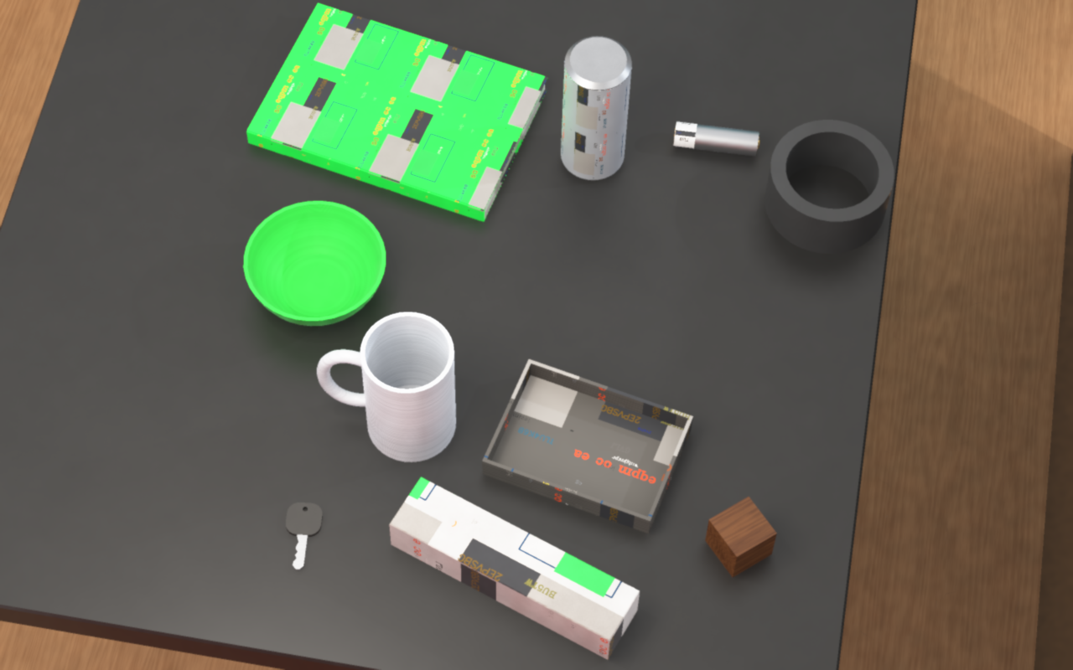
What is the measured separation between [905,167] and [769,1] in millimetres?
839

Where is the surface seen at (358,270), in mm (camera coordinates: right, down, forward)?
(-144, -53, 1894)

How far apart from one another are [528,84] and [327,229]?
22.1 centimetres

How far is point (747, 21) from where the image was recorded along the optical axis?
2040mm

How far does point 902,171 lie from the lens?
284.7cm

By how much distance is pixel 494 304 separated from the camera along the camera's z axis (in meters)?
1.890

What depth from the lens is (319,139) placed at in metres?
1.949

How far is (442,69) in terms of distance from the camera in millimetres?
1987

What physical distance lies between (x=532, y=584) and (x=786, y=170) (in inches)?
17.22

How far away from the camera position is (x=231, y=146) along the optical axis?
196.5 cm

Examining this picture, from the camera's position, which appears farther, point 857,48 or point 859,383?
point 857,48

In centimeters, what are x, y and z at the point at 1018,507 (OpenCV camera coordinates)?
(53.8, 19.2, 261.8)

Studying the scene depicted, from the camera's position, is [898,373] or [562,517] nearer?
[562,517]

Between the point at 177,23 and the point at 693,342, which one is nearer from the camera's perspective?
the point at 693,342

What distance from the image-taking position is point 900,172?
2.845m

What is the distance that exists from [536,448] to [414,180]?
0.858 feet

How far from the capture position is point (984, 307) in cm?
275.0
